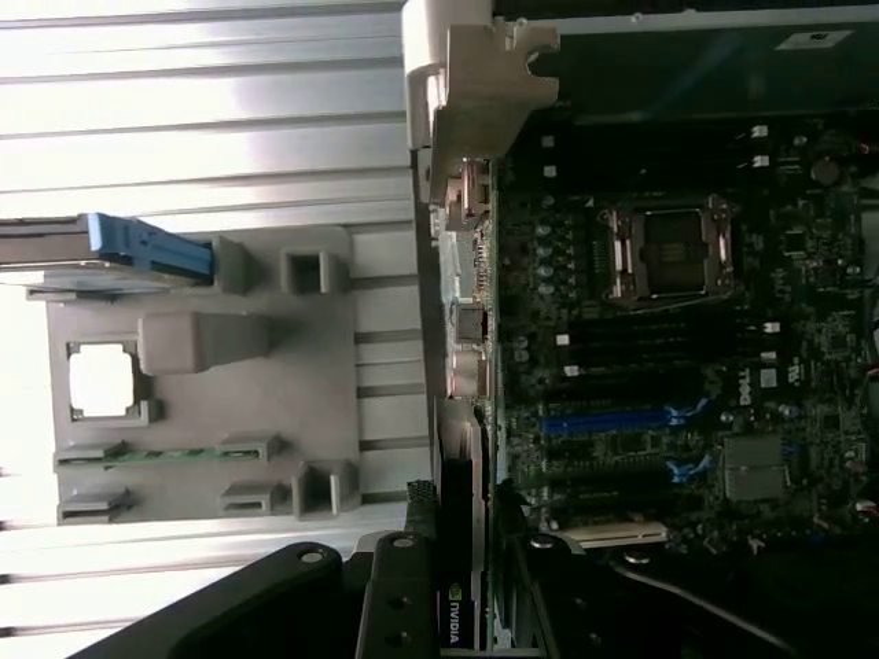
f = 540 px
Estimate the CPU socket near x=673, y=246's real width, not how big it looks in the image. Looks like 84 mm.
